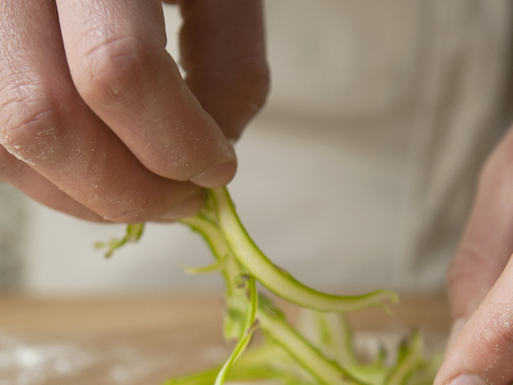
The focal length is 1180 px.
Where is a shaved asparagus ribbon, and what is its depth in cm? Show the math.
Position in the image: (278, 274)
Opposite edges: (211, 198), (362, 308)
Span in the image = sqrt((362 - 211)^2 + (308 - 198)^2) = 187 px
Physical span ≈ 4.0 cm
Distance from the camera = focal length * physical span / span in the image = 1180 * 4.0 / 187 = 25.2 cm
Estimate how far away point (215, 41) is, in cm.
27.2
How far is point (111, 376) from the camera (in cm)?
38.5
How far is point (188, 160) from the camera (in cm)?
23.3
